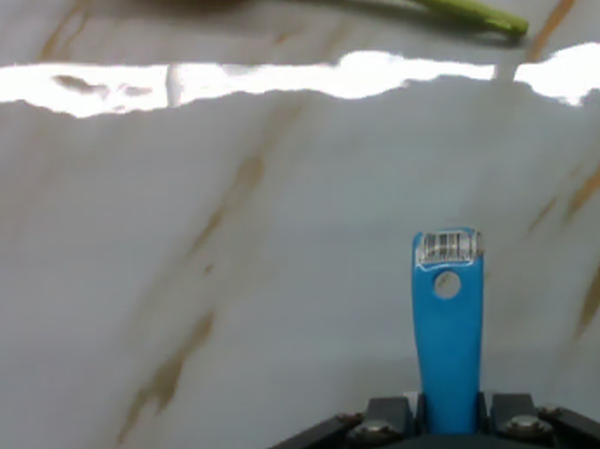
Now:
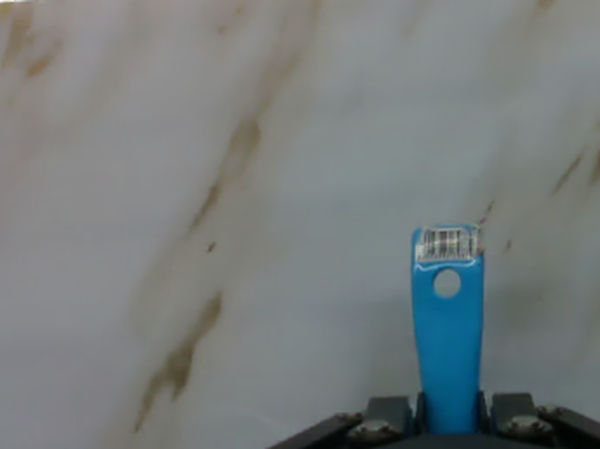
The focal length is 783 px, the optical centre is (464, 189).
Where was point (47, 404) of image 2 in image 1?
[40, 409]
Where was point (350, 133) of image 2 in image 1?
[345, 171]
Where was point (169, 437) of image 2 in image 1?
[154, 446]
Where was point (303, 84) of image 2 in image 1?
[306, 127]
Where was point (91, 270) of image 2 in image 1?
[96, 285]
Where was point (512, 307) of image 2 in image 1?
[489, 333]
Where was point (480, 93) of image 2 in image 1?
[465, 141]
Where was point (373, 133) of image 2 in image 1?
[366, 172]
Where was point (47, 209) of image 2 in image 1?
[62, 228]
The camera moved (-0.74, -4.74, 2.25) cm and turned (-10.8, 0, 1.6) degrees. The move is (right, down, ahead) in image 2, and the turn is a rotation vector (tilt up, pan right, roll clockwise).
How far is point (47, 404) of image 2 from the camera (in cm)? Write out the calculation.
Match in image 1: (40, 409)
Lens distortion: small
With the camera's turn undone = (40, 409) rotated by (10.8, 0, -1.6) degrees = (59, 267)
Shift in y = 267 − 404 = -137 px
Pixels from centre = 267 − 189 = 78 px
Depth = (focal length × move down − pixels from centre × move ahead) ÷ shift = (783 × (-4.74) − 78 × 2.25) ÷ (-137) = (-3711.42 − 175.5) ÷ (-137) = -3886.92 ÷ (-137) = 28.4 cm
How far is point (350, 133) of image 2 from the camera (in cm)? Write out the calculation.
Match in image 1: (345, 171)
Lens distortion: small
With the camera's turn undone = (345, 171) rotated by (10.8, 0, -1.6) degrees = (340, 24)
Shift in y = 24 − 133 = -109 px
Pixels from centre = 24 − 189 = -165 px
Depth = (focal length × move down − pixels from centre × move ahead) ÷ shift = (783 × (-4.74) − (-165) × 2.25) ÷ (-109) = (-3711.42 − (-371.25)) ÷ (-109) = -3340.17 ÷ (-109) = 30.6 cm
